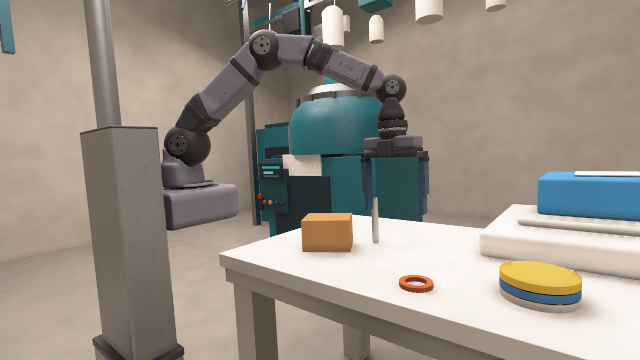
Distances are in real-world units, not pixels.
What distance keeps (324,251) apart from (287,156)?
2151 mm

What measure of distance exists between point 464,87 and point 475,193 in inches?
66.78

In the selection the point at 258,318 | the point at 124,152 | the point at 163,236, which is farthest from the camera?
the point at 258,318

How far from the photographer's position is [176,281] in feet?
10.080

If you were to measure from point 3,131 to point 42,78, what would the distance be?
0.810 metres

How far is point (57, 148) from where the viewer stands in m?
4.341

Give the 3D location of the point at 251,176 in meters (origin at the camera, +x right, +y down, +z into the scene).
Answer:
(-1.098, -0.056, 5.222)

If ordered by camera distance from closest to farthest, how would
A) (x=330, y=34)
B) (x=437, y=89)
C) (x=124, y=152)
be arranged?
(x=124, y=152)
(x=330, y=34)
(x=437, y=89)

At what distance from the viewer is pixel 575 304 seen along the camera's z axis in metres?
0.711

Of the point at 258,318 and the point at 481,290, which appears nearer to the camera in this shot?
the point at 481,290

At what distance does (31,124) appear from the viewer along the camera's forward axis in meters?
4.134

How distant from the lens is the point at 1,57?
391.1 centimetres

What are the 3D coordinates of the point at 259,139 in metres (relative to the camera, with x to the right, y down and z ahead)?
(-0.972, -0.651, 5.237)

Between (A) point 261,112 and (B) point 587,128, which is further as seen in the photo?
(A) point 261,112

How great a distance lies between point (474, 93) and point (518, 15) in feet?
3.806

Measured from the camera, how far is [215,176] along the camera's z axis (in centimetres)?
618.8

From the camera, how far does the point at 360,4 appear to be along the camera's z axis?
3595 millimetres

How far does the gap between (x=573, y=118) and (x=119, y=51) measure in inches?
256.19

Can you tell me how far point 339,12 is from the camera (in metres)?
3.898

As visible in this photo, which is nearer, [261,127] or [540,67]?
[540,67]

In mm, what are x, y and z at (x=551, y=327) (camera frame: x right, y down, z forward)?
(466, 297, 656)

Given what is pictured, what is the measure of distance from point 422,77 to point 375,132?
3.192 meters

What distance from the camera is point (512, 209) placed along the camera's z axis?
4.597ft
